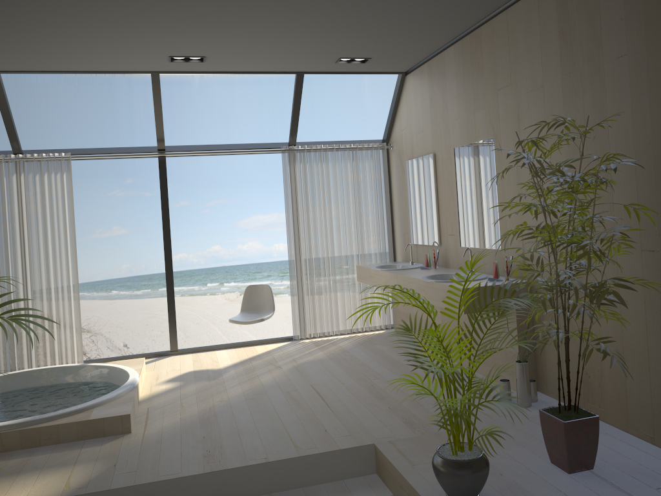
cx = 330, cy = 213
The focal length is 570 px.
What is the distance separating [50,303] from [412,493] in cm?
416

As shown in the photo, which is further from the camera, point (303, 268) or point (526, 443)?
point (303, 268)

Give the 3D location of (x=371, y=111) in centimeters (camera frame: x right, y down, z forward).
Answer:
(118, -294, 1642)

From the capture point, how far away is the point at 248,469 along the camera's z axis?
3096 millimetres

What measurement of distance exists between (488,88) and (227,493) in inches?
130

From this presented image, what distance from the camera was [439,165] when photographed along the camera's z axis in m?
5.30

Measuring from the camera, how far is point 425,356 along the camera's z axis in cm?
272

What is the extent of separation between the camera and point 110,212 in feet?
50.0

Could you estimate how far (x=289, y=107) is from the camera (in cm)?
1641

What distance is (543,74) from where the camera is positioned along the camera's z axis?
12.3 feet

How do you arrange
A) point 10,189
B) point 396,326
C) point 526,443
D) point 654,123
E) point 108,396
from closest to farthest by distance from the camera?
point 654,123 → point 526,443 → point 108,396 → point 10,189 → point 396,326

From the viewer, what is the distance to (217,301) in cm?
1608

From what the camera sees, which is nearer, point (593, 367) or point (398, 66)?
point (593, 367)

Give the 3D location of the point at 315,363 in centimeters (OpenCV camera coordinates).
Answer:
(-14, 136, 518)

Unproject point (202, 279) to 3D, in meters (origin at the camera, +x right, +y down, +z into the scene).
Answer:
(-3.59, 1.84, 16.00)

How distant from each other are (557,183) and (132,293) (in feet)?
46.8

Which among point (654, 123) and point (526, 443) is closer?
point (654, 123)

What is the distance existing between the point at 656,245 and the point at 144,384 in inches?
157

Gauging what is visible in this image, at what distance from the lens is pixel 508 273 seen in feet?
13.5

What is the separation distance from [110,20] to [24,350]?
3345 mm

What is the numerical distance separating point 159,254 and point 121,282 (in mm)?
1226

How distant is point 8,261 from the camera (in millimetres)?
5409

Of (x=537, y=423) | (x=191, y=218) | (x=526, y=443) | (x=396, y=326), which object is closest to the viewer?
(x=526, y=443)
